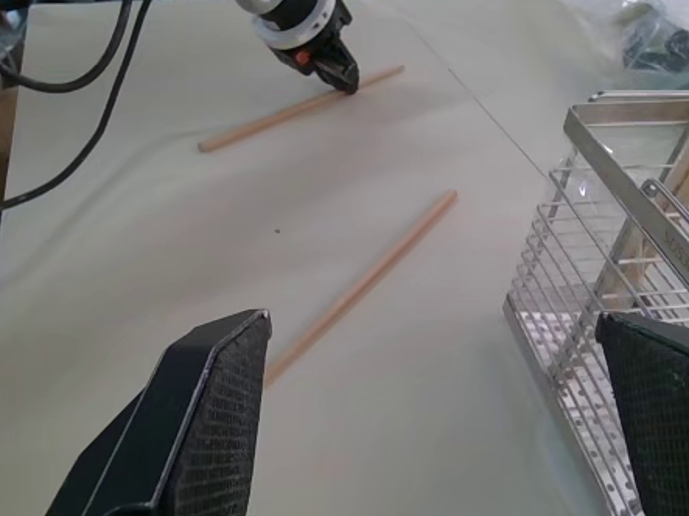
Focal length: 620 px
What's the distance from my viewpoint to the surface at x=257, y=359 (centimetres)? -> 9.4 centimetres.
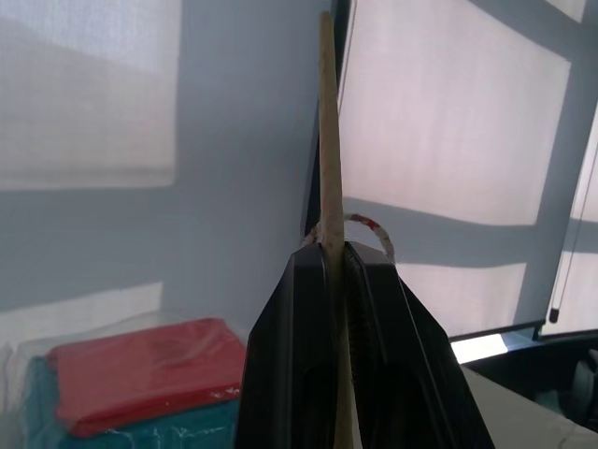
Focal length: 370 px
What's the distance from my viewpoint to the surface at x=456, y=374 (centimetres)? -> 6.1 centimetres.
